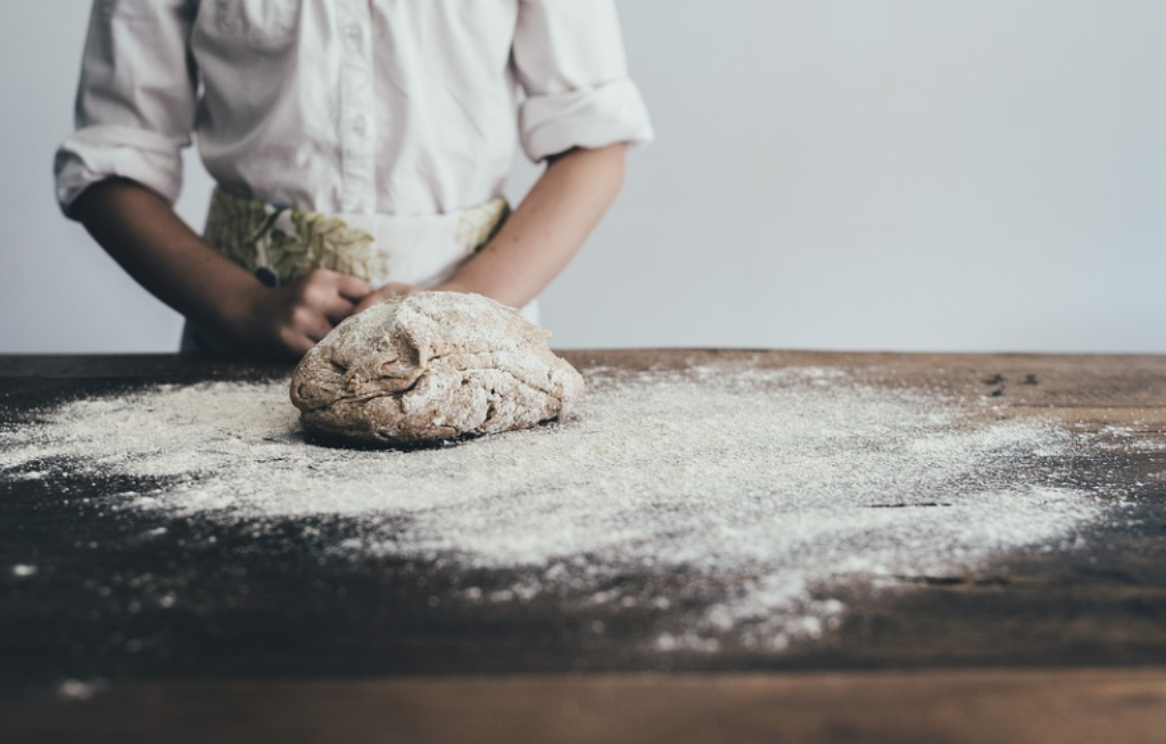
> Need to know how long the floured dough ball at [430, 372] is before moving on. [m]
around 0.23 m
